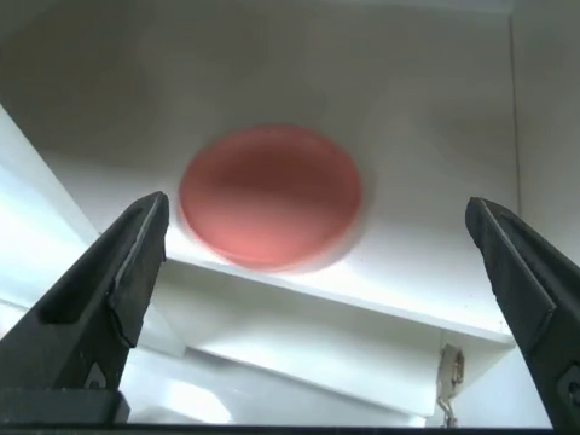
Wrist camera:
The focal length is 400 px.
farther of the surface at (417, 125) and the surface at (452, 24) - The surface at (452, 24)
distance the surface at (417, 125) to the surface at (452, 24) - 9.5 inches
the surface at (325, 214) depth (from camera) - 14.4 inches
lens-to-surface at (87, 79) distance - 22.2 inches
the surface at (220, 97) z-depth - 20.6 inches
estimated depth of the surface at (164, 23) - 25.2 inches
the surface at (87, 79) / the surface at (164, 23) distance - 6.5 inches
